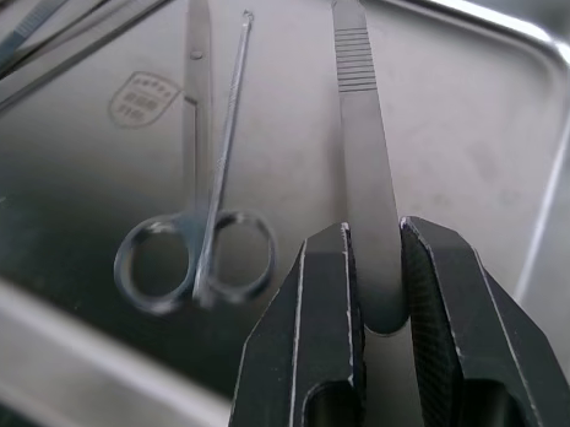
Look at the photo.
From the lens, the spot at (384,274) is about 0.087 m away.
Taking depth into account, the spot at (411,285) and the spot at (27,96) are 0.149 m apart.
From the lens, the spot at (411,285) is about 0.083 m away.
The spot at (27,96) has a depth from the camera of 0.169 m.
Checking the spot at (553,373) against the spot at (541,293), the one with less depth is the spot at (553,373).
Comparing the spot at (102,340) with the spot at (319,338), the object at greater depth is the spot at (102,340).
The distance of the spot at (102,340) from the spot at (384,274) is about 0.072 m.
